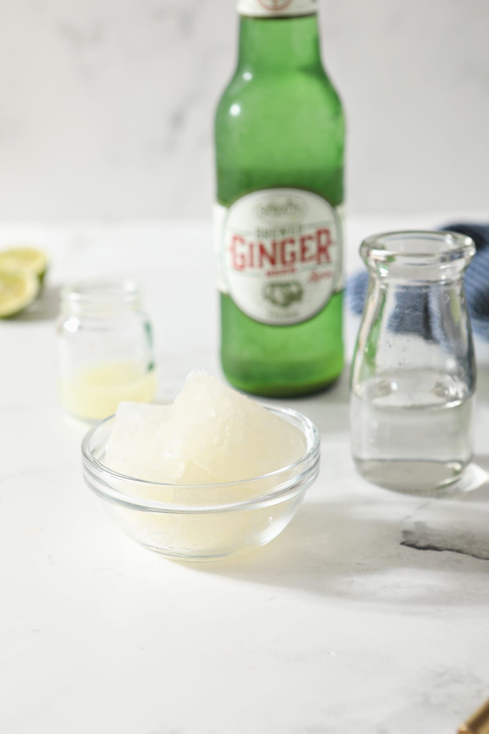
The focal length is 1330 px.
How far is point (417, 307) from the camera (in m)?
0.565
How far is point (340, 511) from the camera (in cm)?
56.7
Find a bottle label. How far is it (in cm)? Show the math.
Pixel: (279, 255)
Opposite edges: (266, 189), (292, 322)
Size in pixels = sqrt((292 - 266)^2 + (322 - 189)^2) = 136 px
True size: about 6.7 cm
Distance = focal length * true size / size in pixels = 1330 * 6.7 / 136 = 65.5 cm
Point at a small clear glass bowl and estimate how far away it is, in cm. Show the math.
Pixel: (202, 504)
Opposite edges: (105, 504), (303, 495)
Size in pixels = sqrt((303 - 105)^2 + (504 - 495)^2) = 198 px
True size: about 7.6 cm
Distance = focal length * true size / size in pixels = 1330 * 7.6 / 198 = 51.1 cm
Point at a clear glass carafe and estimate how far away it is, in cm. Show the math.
Pixel: (414, 362)
Opposite edges: (410, 489), (419, 232)
Size in pixels = sqrt((419 - 410)^2 + (489 - 232)^2) = 257 px
True size: about 11.1 cm
Distance = focal length * true size / size in pixels = 1330 * 11.1 / 257 = 57.4 cm
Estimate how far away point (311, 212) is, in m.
0.652
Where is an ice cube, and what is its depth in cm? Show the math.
Pixel: (226, 432)
Opposite edges: (171, 413), (301, 456)
Size in pixels = sqrt((301 - 171)^2 + (456 - 413)^2) = 137 px
True size: about 5.3 cm
Distance = focal length * true size / size in pixels = 1330 * 5.3 / 137 = 51.5 cm
